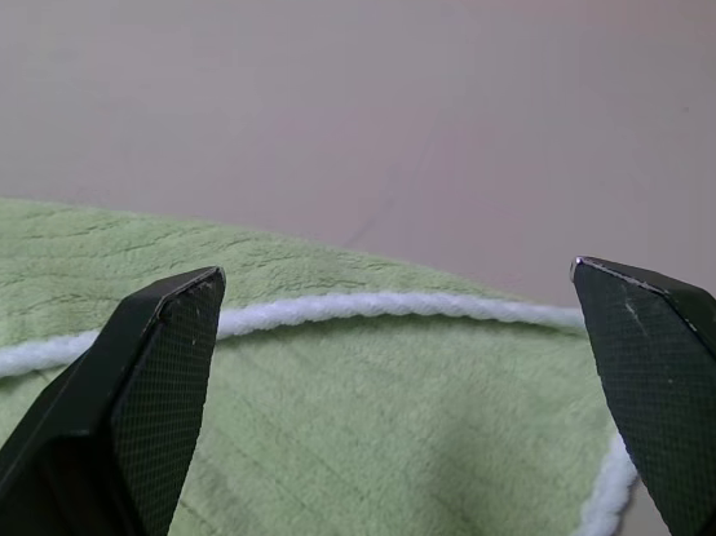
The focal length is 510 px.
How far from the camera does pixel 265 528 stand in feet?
0.465

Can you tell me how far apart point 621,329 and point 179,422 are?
2.83 inches

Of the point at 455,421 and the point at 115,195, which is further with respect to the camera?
the point at 115,195

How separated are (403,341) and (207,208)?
9.9 centimetres

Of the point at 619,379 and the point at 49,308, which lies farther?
the point at 49,308

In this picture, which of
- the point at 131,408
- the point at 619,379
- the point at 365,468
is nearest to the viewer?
the point at 131,408

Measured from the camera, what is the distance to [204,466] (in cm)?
15.3

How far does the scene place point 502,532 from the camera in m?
0.140

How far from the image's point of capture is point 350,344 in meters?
0.177

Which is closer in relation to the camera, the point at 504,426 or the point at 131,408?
the point at 131,408

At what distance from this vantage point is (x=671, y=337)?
0.236 feet

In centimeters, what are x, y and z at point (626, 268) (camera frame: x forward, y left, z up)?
(9.0, -4.7, 0.0)

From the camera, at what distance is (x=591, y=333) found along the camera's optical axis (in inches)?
3.77

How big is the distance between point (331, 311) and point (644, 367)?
0.111 m

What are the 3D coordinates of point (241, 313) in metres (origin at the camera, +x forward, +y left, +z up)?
(0.174, 0.040, -0.015)

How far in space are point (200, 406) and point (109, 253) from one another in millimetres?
129

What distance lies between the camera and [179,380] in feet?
0.252

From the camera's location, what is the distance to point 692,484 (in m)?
0.068

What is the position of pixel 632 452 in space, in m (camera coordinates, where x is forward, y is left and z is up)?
(0.082, -0.044, -0.029)

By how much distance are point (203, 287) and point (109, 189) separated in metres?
0.159

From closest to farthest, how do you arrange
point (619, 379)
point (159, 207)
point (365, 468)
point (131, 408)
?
point (131, 408) < point (619, 379) < point (365, 468) < point (159, 207)

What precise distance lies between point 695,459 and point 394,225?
0.506 ft

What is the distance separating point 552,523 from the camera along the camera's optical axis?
0.141 m
